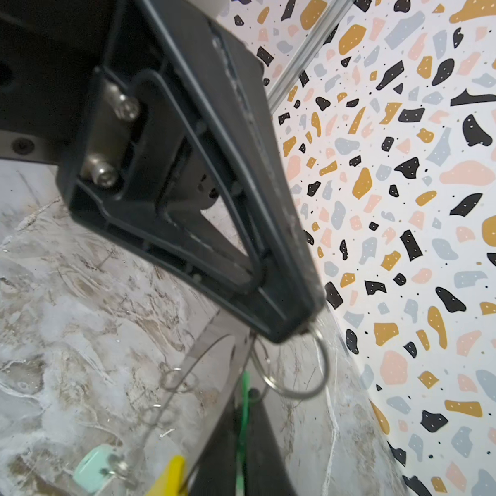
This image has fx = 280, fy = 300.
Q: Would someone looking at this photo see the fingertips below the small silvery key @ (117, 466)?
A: No.
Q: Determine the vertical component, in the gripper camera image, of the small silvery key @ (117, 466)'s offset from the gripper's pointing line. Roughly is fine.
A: Estimate: 21 cm down.
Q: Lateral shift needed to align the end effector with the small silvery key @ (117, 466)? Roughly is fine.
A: Something like 12 cm to the left.
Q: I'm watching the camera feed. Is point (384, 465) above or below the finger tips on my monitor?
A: Point (384, 465) appears below the finger tips in the photo.
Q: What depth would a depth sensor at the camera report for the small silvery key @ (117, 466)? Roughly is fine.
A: The depth is 27 cm.
